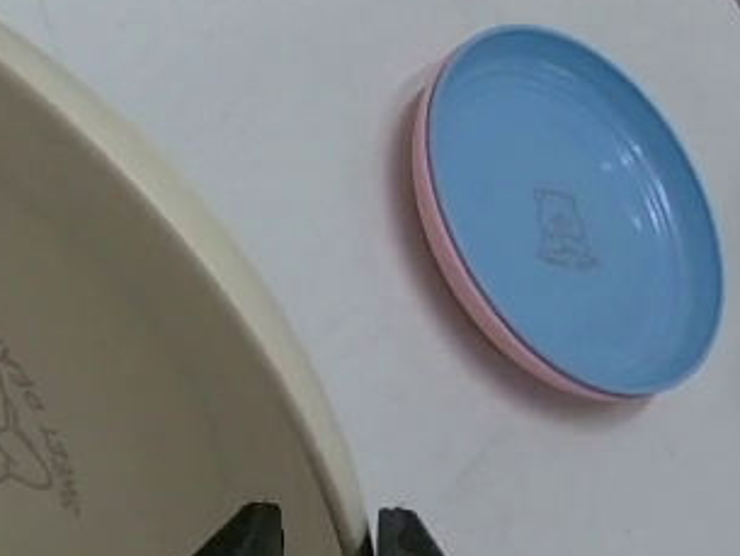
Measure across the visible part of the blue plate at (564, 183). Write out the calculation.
Real size ≈ 20.0 cm
Edges: (481, 34), (669, 386)
Size in pixels = √((669 − 481)² + (386 − 34)²) = 399 px
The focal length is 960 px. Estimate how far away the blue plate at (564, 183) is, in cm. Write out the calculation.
Distance = focal length × real size ÷ size in pixels = 960 × 20.0 ÷ 399 = 48.1 cm
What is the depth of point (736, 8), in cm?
72.6
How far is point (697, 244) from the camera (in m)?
0.530
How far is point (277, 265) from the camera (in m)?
0.390
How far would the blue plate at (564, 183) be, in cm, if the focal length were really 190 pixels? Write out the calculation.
Distance = focal length × real size ÷ size in pixels = 190 × 20.0 ÷ 399 = 9.5 cm
